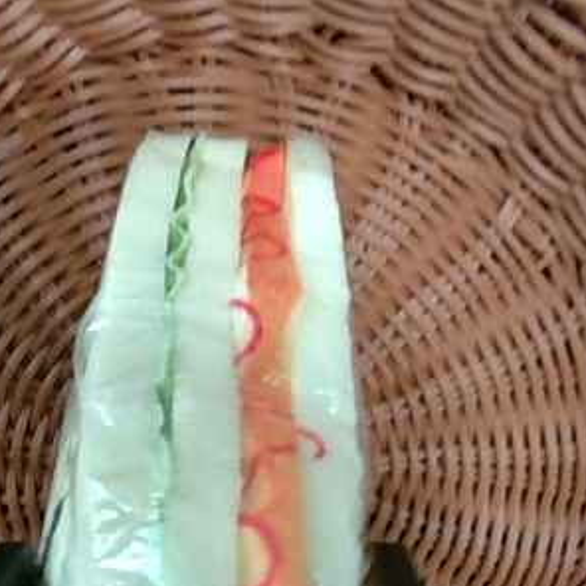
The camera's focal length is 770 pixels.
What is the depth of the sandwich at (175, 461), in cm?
14.7
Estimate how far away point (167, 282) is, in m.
0.155
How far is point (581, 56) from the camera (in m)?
0.170
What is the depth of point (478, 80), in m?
0.188
